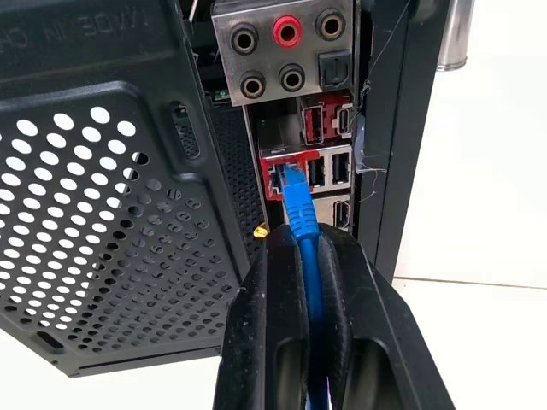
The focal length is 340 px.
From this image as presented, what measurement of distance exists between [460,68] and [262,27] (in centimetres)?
41.2

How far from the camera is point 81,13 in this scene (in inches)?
3.16

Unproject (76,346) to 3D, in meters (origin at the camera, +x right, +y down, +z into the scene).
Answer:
(-0.103, 0.075, 0.178)

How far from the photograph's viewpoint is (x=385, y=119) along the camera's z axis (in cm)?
10.9

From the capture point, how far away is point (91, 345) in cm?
18.0

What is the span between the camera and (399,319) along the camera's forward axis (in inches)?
2.44

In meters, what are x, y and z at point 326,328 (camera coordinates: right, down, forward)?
(0.011, 0.025, 0.068)

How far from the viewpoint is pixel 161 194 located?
0.118m

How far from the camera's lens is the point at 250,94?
99 mm

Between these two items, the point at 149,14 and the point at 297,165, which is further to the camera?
the point at 297,165

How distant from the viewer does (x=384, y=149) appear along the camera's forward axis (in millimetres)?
117

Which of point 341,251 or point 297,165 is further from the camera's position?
point 297,165

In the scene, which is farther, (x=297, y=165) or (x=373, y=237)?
(x=373, y=237)

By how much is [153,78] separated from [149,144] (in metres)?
0.021

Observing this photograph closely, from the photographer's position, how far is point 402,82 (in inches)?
3.96

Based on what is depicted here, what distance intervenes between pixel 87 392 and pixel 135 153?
0.572 feet

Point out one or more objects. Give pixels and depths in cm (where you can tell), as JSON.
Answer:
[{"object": "red-framed port", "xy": [282, 171], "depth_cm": 11.9}, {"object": "blue ethernet cable", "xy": [298, 213]}]

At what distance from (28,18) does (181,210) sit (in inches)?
2.74
